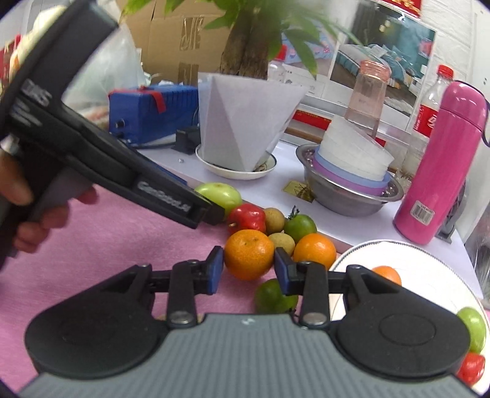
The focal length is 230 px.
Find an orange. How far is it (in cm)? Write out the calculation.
Position in the image: (249, 250)
Edges: (249, 229), (249, 280)
Apparent size = 280 − 229 = 51 px
Real size ≈ 3.2 cm
Distance = focal length × real size / apparent size = 230 × 3.2 / 51 = 14.4 cm
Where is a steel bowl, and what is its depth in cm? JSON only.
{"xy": [348, 202], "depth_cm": 23.0}
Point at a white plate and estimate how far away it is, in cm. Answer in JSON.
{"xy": [424, 275], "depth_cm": 17.3}
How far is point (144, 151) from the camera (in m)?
0.31
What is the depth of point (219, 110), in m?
0.21
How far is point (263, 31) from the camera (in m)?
0.20
